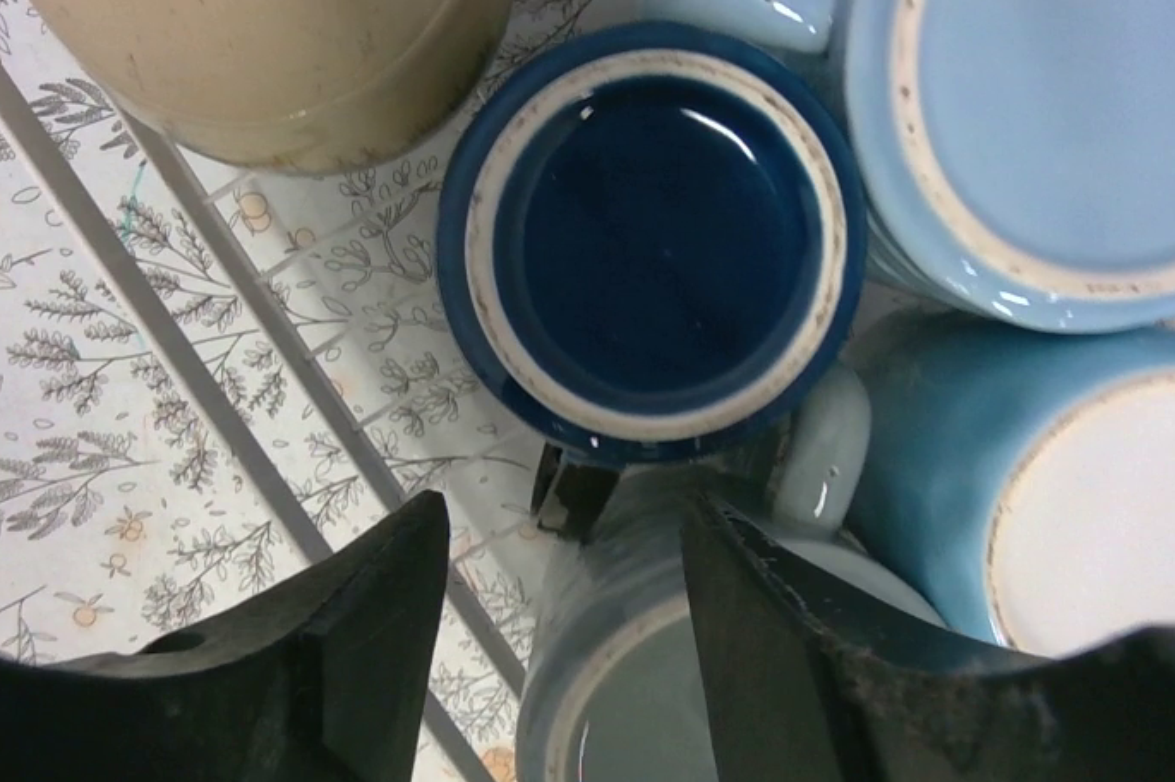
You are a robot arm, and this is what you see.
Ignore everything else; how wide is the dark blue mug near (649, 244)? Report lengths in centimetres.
about 7.9 centimetres

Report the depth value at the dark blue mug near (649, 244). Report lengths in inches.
about 5.4 inches

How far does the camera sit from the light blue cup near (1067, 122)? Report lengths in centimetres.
about 13.1 centimetres

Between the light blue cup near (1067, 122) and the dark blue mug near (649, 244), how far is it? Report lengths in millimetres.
about 77 millimetres

